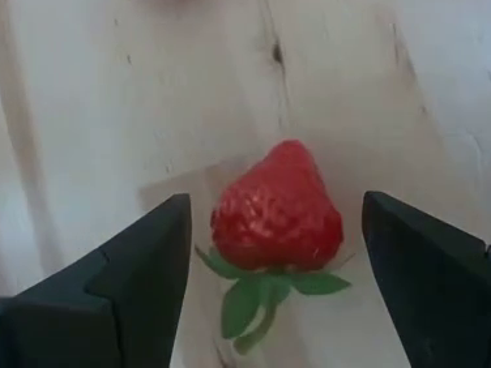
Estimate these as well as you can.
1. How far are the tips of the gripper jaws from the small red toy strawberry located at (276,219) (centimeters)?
approx. 1.5 cm
